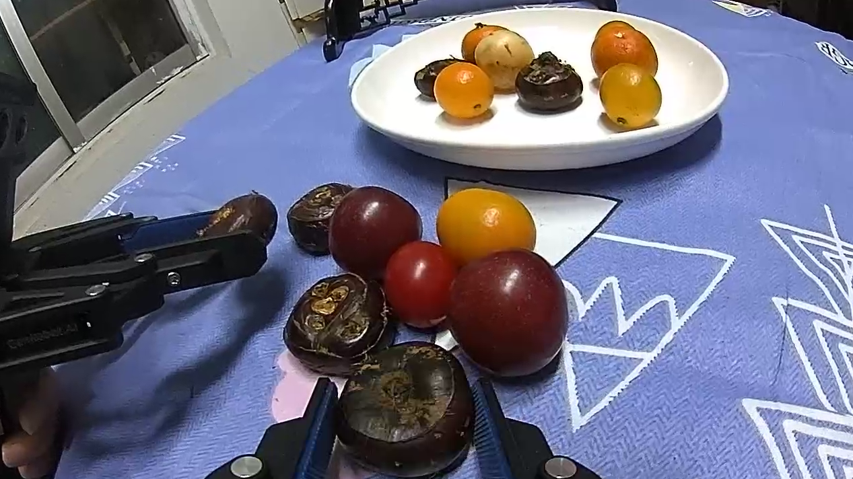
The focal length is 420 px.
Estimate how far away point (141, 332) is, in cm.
20.4
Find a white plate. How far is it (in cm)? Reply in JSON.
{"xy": [689, 79], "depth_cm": 20.4}
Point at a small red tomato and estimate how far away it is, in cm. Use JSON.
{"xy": [419, 274], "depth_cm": 14.5}
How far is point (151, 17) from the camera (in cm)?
98.7
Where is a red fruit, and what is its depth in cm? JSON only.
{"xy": [509, 301], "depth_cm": 11.4}
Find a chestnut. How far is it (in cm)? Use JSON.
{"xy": [404, 410], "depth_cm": 11.0}
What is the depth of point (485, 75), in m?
0.225
